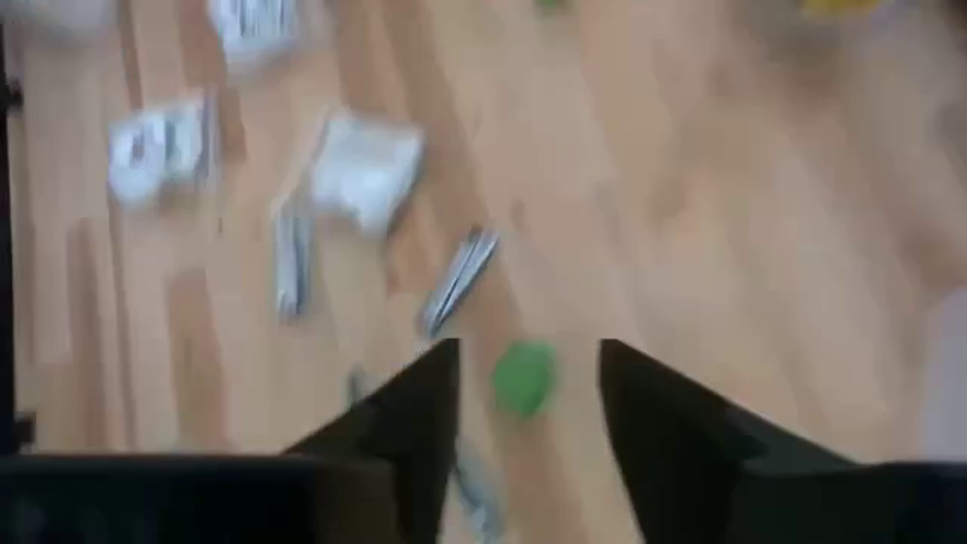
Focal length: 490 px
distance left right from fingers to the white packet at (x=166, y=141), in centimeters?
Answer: I'd say 25.7 centimeters left.
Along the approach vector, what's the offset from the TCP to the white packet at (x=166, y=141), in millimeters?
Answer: 290 millimeters along the approach axis.
